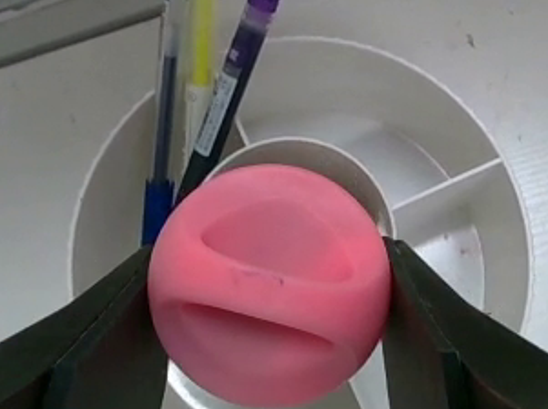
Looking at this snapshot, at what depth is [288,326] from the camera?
11.6cm

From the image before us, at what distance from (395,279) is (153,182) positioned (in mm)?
142

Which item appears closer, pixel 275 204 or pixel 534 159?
pixel 275 204

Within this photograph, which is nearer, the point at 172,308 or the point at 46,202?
the point at 172,308

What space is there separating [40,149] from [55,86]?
32 mm

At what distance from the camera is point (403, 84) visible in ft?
0.83

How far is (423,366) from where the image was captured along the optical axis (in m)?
0.09

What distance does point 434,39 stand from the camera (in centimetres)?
33.2

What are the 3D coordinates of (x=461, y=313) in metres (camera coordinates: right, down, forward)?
(0.026, 0.015, 0.101)

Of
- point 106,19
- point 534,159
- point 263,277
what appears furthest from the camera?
point 106,19

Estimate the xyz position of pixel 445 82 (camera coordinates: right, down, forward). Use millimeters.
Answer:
(79, -56, 327)

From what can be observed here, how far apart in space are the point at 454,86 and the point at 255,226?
0.760 feet

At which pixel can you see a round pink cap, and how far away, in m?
[268,293], 0.112 m

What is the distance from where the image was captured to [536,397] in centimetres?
7.0

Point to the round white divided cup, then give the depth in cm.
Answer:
[463, 133], 25.3 cm

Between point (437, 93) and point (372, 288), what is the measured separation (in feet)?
0.47

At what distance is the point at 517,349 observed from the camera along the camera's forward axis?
88 millimetres

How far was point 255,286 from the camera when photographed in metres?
0.11

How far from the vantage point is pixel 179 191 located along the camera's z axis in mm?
242
